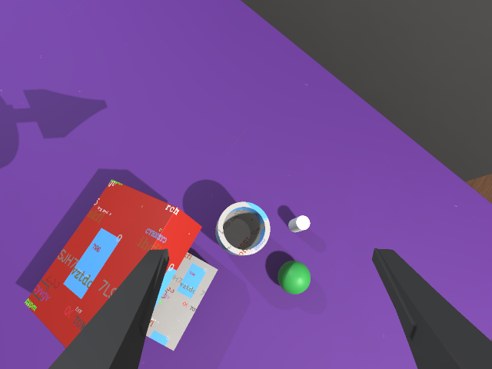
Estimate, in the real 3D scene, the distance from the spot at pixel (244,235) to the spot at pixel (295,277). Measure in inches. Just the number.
3
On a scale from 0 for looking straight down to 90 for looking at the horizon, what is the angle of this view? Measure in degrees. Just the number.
17
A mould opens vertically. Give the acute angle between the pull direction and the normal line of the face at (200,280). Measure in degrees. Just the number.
0
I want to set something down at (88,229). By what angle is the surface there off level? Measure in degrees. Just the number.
39
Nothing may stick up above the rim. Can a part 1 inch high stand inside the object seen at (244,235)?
Yes.
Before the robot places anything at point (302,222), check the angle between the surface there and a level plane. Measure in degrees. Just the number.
0
